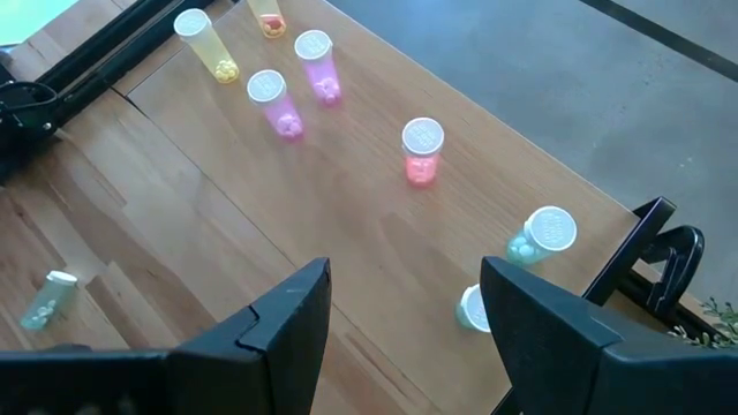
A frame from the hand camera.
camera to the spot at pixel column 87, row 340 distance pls 42.2 cm
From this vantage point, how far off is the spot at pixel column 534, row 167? 29.0 cm
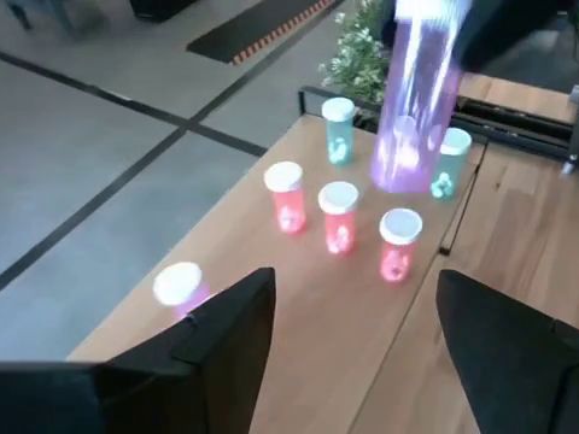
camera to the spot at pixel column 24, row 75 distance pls 265.2 cm
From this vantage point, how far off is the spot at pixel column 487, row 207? 50.3 cm
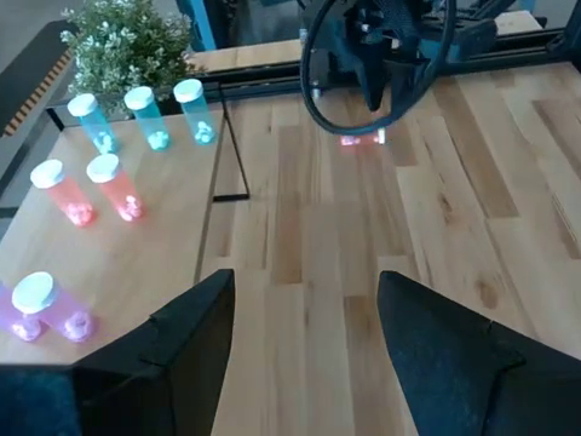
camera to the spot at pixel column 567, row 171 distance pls 50.7 cm
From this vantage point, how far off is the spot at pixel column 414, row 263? 45.4 cm
